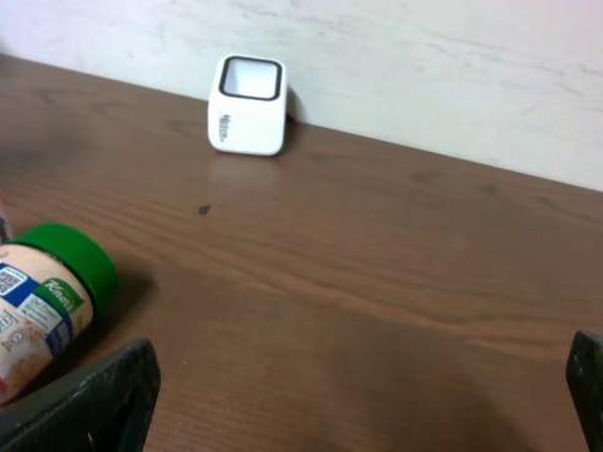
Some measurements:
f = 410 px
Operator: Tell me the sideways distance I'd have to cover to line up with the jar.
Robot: 0.167 metres to the left
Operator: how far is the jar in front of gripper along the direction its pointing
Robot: ~0.104 metres
